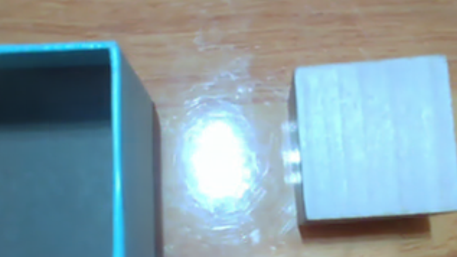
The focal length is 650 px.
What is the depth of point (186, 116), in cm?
26.0
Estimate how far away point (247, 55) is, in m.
0.26
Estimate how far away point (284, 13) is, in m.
0.26
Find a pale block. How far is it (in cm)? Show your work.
Position in the image: (372, 106)
Endpoints: (298, 145), (455, 133)
Apparent size = √((455 − 298)² + (145 − 133)²) = 157 px
Physical size ≈ 4.9 cm
Depth = focal length × physical size ÷ apparent size = 650 × 4.9 ÷ 157 = 20.3 cm
